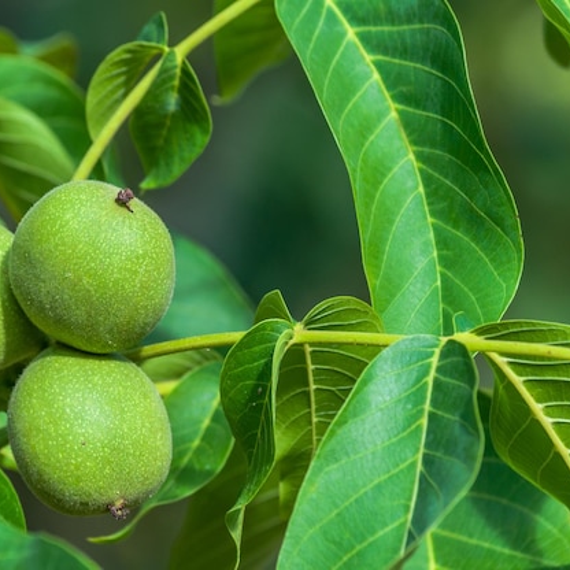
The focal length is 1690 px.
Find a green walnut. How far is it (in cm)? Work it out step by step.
Pixel: (92, 266)
Edge pixels: (50, 192), (137, 343)
Apparent span = √((137 - 50)² + (343 - 192)²) = 174 px
Physical span ≈ 4.5 cm
Distance from the camera = focal length × physical span / apparent span = 1690 × 4.5 / 174 = 43.7 cm
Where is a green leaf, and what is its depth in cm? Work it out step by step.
Pixel: (254, 407)
Edge pixels: (237, 555), (262, 322)
Apparent span = √((262 - 237)² + (555 - 322)²) = 234 px
Physical span ≈ 5.9 cm
Distance from the camera = focal length × physical span / apparent span = 1690 × 5.9 / 234 = 42.6 cm
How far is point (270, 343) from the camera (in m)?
0.427
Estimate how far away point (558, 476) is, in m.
0.425
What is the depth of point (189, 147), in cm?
50.7
